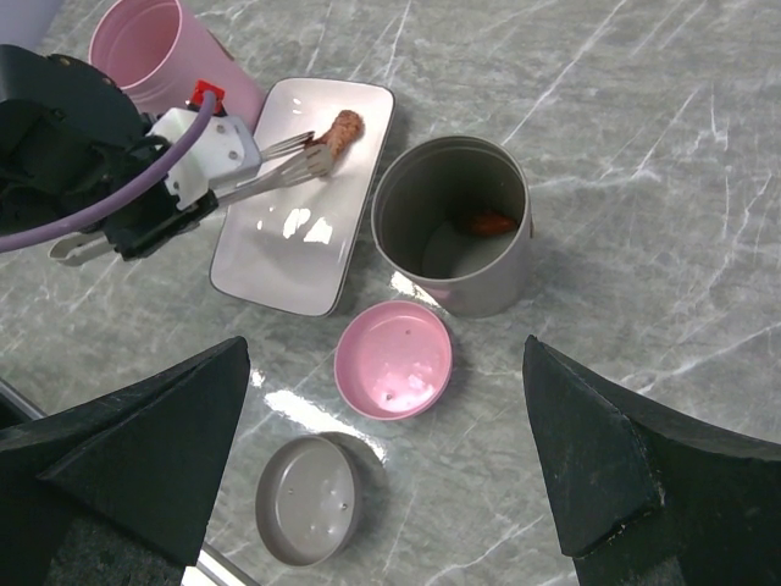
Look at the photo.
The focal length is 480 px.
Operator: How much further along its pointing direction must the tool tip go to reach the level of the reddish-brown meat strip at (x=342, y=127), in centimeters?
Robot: Approx. 36 cm
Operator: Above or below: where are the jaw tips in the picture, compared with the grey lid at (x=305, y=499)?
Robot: Above
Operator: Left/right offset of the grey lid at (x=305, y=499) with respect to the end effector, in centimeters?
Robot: 9 cm left
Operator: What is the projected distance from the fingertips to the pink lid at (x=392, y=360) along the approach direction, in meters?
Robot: Approx. 0.16 m
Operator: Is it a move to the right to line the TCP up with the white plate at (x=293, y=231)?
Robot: No
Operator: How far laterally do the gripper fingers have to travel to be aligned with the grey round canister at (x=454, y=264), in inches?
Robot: 2 in right
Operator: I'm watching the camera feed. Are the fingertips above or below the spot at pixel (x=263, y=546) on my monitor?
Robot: Above
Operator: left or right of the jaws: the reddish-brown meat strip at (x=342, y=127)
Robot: Left
